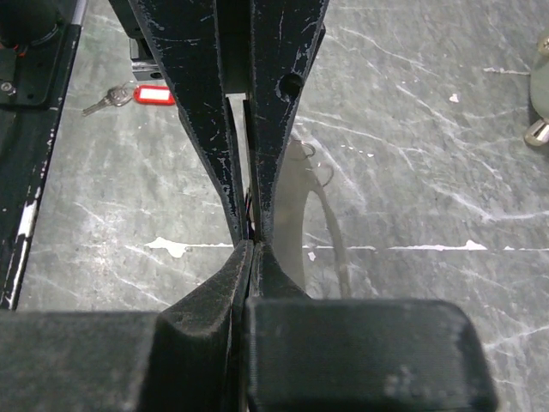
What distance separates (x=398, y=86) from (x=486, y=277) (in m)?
0.229

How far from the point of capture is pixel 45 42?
391 mm

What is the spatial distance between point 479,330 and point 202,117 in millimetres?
338

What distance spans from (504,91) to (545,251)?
196 millimetres

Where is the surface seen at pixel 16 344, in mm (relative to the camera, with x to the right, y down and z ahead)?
(-22, 12, 32)

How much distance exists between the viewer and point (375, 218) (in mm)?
370

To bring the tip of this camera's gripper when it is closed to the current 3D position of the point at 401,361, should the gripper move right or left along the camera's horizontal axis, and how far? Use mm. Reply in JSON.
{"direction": "right", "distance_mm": 18}

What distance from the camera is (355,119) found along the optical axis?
410mm

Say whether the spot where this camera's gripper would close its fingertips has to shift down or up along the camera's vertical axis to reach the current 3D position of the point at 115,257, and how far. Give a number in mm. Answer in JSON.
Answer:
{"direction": "down", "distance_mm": 29}

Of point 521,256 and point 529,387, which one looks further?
point 521,256

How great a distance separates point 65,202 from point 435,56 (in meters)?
0.447

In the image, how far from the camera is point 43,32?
384 millimetres

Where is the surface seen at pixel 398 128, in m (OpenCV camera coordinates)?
(0.137, -0.086, 0.411)

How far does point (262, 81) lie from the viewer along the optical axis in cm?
11.2

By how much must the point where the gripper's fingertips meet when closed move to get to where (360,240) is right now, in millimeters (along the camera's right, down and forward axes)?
(90, 15, 211)

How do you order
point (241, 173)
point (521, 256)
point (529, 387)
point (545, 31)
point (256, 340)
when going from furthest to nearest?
point (545, 31) > point (521, 256) > point (529, 387) > point (241, 173) > point (256, 340)

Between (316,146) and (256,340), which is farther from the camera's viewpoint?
(316,146)

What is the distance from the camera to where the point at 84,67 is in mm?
402

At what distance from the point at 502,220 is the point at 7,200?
48.5 cm

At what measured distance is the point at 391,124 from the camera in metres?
0.413

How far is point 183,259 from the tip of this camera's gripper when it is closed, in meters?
0.205

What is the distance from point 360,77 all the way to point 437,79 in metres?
0.094

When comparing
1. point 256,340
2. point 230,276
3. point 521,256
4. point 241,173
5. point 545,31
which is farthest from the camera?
point 545,31

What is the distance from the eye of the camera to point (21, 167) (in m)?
0.352

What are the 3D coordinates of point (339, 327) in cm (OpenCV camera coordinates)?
(0.6, 1.1, 3.3)

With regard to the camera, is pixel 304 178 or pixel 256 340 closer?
pixel 256 340

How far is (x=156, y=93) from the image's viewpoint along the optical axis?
1.292 ft
